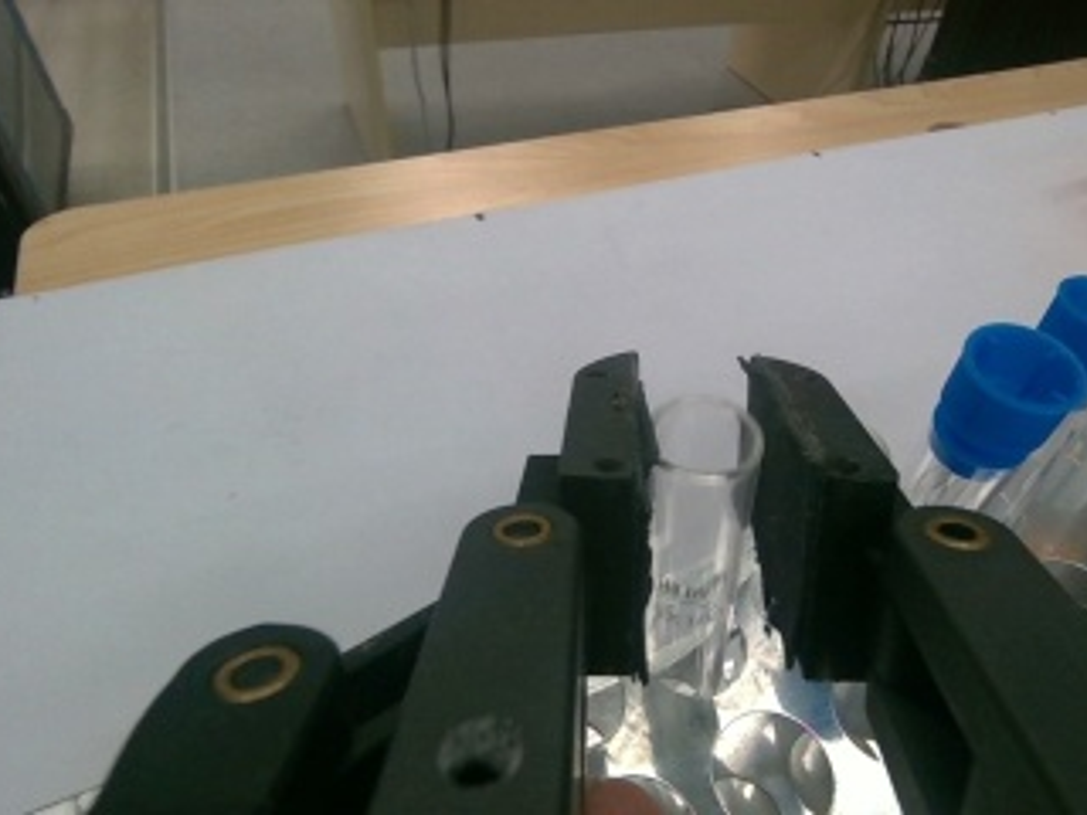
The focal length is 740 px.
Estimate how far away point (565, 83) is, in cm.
205.2
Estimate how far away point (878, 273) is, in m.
0.340
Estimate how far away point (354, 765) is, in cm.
6.1
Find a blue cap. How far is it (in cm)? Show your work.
Position in the image: (1017, 385)
Edge pixels: (961, 358), (1040, 443)
Apparent size = sqrt((1040 - 961)**2 + (443 - 358)**2) = 116 px
True size ~ 1.5 cm
Distance = focal length * true size / apparent size = 740 * 1.5 / 116 = 9.6 cm
